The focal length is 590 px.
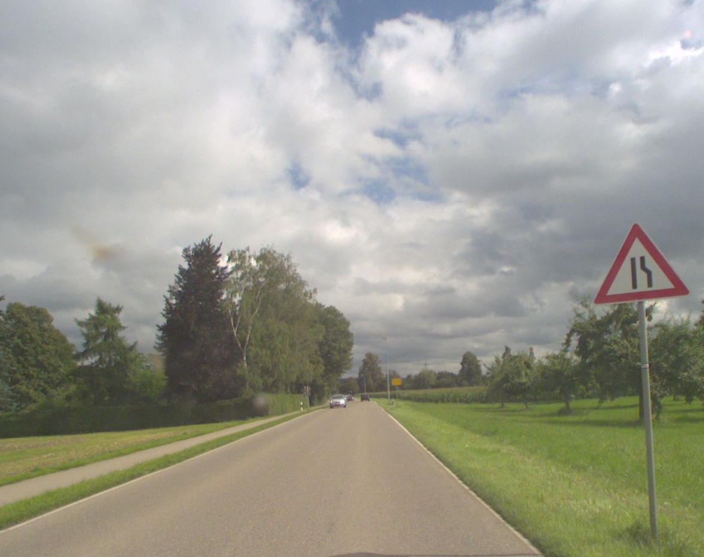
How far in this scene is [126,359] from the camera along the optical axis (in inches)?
2772

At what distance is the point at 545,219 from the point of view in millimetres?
5771

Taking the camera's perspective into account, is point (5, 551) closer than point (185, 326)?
Yes

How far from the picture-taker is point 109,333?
7119cm

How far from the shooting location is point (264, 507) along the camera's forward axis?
7.45 meters

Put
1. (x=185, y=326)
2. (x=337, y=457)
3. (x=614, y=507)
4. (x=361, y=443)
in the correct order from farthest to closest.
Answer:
(x=185, y=326)
(x=361, y=443)
(x=337, y=457)
(x=614, y=507)

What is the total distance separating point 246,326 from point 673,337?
5289 centimetres

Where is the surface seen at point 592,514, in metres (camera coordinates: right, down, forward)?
(2.70, 2.59, 6.22)

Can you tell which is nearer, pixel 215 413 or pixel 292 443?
pixel 292 443

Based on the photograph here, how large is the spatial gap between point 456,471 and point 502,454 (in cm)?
329

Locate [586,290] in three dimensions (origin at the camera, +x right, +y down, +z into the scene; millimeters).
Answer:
(2369, 130, 6019)

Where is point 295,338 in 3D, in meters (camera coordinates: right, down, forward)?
(-7.66, 7.91, 77.78)

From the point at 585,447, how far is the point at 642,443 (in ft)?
7.13

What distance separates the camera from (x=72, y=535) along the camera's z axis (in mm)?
6375

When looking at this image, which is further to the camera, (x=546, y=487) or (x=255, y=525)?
(x=546, y=487)

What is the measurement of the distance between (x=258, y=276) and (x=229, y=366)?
40.6 feet

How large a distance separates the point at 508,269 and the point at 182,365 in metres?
61.2

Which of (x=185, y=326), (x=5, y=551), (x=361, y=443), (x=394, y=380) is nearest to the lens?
(x=5, y=551)

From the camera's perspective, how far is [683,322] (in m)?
26.6

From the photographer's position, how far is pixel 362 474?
34.2 feet

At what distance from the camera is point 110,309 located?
73.5 metres

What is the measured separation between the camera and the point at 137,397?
69883 mm

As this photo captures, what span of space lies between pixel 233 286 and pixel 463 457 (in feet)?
186
